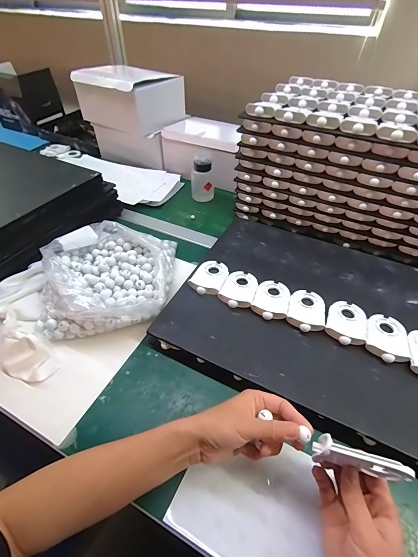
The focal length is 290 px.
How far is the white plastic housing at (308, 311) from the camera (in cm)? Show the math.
Edges: (305, 290), (305, 332)
Real size ≈ 7.1 cm
Size in pixels = 332 - 290 = 42 px
Distance = focal length × real size / size in pixels = 290 × 7.1 / 42 = 49.0 cm
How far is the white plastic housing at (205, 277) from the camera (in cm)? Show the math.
Edges: (222, 262), (198, 294)
Real size ≈ 7.2 cm
Size in pixels = √((222 - 198)² + (294 - 262)²) = 40 px
Distance = focal length × real size / size in pixels = 290 × 7.2 / 40 = 52.2 cm
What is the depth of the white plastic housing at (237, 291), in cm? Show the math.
Edges: (248, 273), (231, 307)
Real size ≈ 6.9 cm
Size in pixels = √((248 - 231)² + (307 - 273)²) = 38 px
Distance = focal length × real size / size in pixels = 290 × 6.9 / 38 = 52.7 cm
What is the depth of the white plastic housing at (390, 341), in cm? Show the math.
Edges: (388, 316), (388, 363)
Real size ≈ 7.1 cm
Size in pixels = 363 - 316 = 47 px
Distance = focal length × real size / size in pixels = 290 × 7.1 / 47 = 43.8 cm
